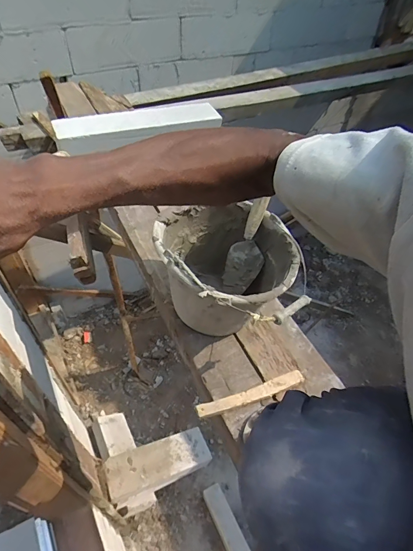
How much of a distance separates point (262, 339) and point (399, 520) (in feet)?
1.81

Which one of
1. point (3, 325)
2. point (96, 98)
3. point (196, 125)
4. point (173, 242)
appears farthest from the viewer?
point (96, 98)

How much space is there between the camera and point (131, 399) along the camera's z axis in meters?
2.68

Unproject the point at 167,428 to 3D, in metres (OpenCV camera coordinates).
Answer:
(-0.279, 1.100, 2.483)

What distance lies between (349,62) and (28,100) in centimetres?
185.6

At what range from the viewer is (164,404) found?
2.59 meters

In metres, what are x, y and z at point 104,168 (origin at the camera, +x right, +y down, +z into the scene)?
(-0.088, -0.092, 0.301)

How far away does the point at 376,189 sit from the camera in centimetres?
26.5

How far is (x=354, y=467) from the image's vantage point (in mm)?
234

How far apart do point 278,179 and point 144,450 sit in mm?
2034

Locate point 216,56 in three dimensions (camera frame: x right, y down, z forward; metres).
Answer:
(0.064, -1.384, 2.223)

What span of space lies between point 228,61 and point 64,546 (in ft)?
8.57

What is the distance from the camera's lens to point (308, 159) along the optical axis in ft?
1.02

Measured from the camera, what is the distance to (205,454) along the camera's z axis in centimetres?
209.2

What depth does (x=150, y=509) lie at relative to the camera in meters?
2.20

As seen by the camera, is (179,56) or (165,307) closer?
(165,307)

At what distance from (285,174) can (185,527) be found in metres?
2.47

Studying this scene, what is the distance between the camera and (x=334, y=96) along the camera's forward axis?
6.912 feet

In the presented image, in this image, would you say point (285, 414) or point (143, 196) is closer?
point (285, 414)

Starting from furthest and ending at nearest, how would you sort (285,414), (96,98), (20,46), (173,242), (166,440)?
1. (166,440)
2. (20,46)
3. (96,98)
4. (173,242)
5. (285,414)

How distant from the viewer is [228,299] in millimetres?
578

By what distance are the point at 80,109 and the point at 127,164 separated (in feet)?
4.41
